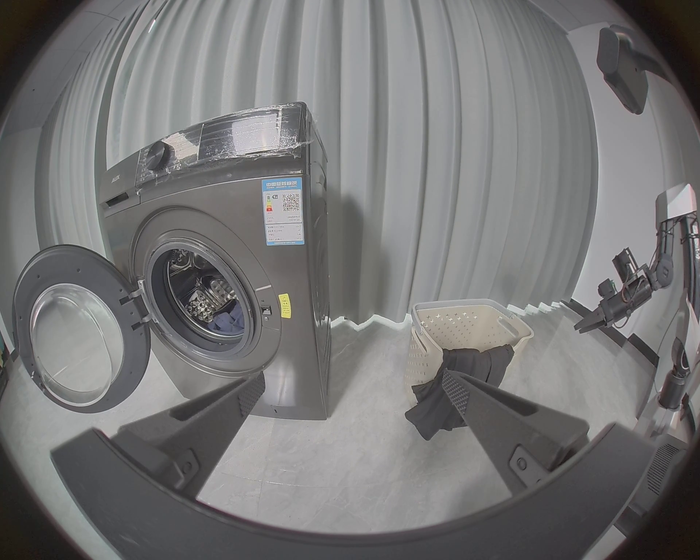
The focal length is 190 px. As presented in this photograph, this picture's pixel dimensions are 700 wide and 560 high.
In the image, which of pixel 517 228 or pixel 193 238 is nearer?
pixel 193 238

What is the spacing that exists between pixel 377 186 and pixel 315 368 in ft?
2.556

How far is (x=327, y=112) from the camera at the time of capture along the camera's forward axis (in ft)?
2.125

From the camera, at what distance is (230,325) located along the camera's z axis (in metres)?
0.526

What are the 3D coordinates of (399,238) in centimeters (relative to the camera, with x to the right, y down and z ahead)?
(24.7, -20.2, 91.5)

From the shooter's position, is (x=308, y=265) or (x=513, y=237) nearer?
(x=308, y=265)

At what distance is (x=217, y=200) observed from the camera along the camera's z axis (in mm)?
275

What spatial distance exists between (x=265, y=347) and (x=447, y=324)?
24.89 inches

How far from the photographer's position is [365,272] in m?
0.947

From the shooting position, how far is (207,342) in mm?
456

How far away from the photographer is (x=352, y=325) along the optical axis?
1.087 meters

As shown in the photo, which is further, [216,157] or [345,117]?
[345,117]

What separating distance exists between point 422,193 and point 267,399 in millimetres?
1023

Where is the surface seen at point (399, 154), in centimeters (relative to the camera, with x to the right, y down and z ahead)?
(23.1, -58.1, 76.2)

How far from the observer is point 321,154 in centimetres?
41.7

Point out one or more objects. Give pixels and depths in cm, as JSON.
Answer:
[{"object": "open washing machine", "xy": [218, 240], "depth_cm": 31.2}]

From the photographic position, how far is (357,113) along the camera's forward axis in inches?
25.93

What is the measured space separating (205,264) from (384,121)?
992mm
